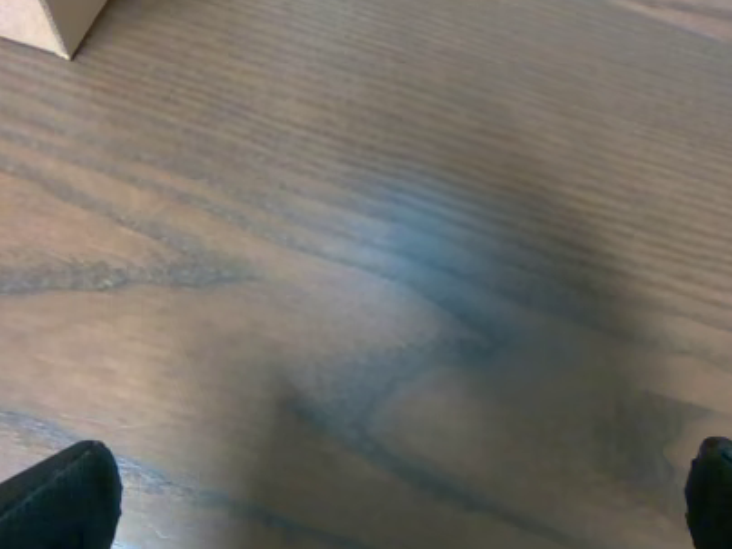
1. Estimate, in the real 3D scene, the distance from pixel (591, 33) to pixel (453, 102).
about 80 mm
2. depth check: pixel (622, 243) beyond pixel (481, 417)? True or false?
true
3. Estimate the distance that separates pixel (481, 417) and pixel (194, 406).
about 84 mm
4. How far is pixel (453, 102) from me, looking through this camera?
about 225 mm
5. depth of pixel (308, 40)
about 226 mm
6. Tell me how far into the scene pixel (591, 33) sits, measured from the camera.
about 250 mm
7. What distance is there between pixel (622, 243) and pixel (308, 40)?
about 141 mm
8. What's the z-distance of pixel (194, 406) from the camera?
about 169 mm
